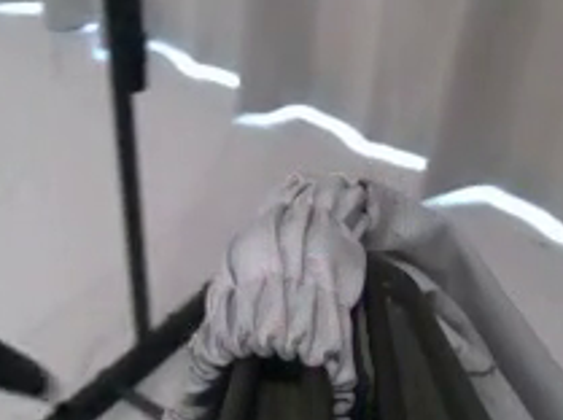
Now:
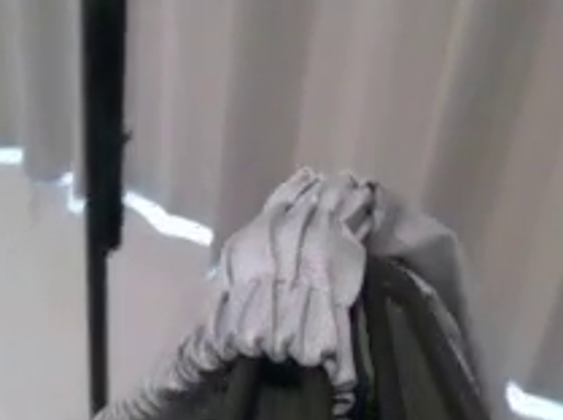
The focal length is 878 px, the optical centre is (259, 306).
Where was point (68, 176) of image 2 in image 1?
[90, 25]
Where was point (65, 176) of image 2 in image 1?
[87, 26]
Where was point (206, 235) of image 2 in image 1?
[233, 80]
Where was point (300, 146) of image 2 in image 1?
out of view
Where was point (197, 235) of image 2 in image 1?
[226, 79]
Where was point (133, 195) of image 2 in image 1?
[158, 41]
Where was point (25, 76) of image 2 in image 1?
out of view
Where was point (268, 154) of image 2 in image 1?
out of view
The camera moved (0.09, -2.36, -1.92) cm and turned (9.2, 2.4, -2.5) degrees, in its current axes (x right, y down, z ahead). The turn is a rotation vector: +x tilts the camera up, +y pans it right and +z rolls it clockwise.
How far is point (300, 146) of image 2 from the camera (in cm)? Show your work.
Same point in image 1: out of view, so can't triangulate
Depth by eye ≈ 155.9 cm
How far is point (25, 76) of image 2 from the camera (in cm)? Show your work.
Same point in image 1: out of view, so can't triangulate
Depth by eye ≈ 182.5 cm
